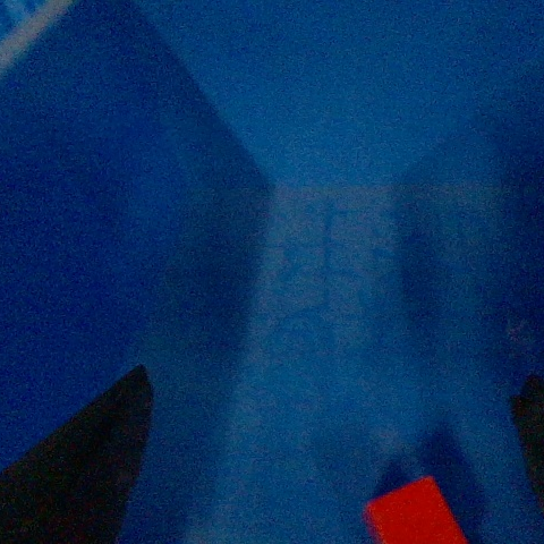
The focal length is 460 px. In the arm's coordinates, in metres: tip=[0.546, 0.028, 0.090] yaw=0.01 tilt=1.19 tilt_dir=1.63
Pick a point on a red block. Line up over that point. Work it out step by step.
Red block: pixel (414, 515)
Spot straight below the gripper: (348, 524)
Error right in the image ≈ 0.027 m
Error up in the image ≈ -0.005 m
Image right, in the arm's axes = (cos(yaw), sin(yaw)) = (cos(0.01), sin(0.01)) = (1.000, 0.010)
Image up, in the arm's axes = (-sin(yaw), cos(yaw)) = (-0.010, 1.000)
Move = error right · image right + error up · image up = 0.027 · (1.000, 0.010) + (-0.005) · (-0.010, 1.000) = (0.027, -0.005) m
Target = tip + move = (0.546, 0.028) + (0.027, -0.005) = (0.573, 0.023) m
Length of the move = √(0.027² + (-0.005)²) = 0.027 m
Already lined up (within 0.02 m)? 0.027 ≥ 0.02, so no
